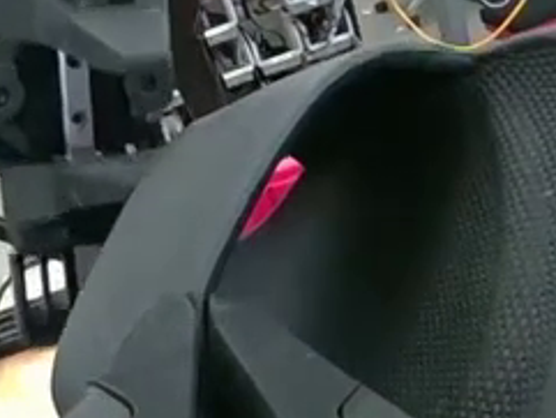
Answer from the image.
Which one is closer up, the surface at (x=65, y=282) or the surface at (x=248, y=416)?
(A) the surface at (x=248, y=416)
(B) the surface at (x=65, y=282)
A

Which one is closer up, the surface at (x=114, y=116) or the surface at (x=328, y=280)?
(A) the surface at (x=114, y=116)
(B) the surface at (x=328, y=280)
B

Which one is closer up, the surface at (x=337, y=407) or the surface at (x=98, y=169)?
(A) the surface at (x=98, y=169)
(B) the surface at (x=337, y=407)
B

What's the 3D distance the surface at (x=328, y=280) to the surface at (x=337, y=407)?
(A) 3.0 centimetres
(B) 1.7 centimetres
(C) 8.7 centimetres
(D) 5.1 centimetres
C

